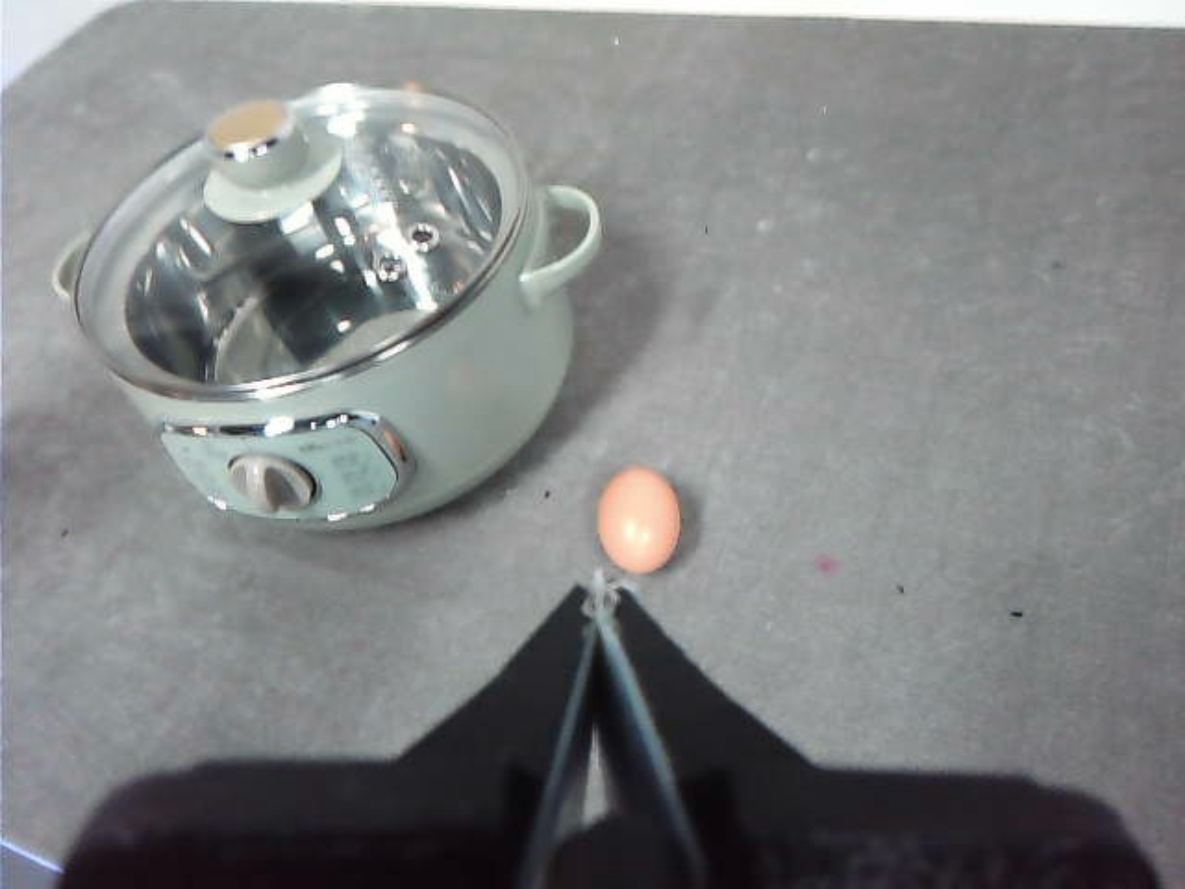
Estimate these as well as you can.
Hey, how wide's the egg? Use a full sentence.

Width-wise, the egg comes in at 0.043 m.

